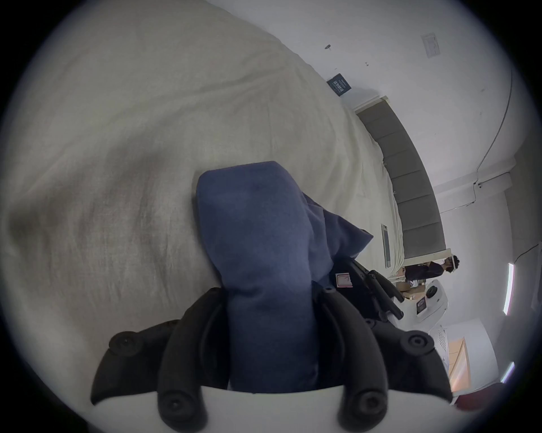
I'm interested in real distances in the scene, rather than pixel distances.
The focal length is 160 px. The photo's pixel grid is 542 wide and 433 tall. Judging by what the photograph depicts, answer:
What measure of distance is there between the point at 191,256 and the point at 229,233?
2.8 cm

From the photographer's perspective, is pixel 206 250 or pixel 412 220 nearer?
pixel 206 250

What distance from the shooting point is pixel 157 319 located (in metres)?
0.064

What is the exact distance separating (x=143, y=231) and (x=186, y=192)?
0.120ft

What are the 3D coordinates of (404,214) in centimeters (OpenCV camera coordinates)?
(76.7, -1.8, 71.9)

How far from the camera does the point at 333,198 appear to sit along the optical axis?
0.239 meters

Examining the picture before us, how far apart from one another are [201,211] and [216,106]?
0.104 meters

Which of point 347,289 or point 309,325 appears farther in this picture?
point 347,289

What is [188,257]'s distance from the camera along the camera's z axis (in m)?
0.087

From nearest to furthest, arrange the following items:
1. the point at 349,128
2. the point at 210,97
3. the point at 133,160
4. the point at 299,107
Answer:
the point at 133,160 → the point at 210,97 → the point at 299,107 → the point at 349,128

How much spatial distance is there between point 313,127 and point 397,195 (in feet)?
2.753

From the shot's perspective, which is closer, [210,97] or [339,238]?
[210,97]

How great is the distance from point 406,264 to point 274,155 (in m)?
1.017

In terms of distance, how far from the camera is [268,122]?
0.170 m

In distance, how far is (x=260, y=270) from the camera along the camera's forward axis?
8.9 cm

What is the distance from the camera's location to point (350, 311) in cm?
6.3

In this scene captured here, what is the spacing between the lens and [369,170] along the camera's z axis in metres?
0.516

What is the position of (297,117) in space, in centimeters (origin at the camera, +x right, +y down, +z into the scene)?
(4.3, -16.2, 22.6)

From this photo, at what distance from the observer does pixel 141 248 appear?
0.069 m

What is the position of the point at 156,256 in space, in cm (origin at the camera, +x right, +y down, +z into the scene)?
(-6.5, 2.2, 7.4)

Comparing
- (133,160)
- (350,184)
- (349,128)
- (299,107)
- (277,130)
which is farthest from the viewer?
(349,128)

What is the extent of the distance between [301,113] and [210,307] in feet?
0.982

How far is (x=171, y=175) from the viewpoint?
0.089 m
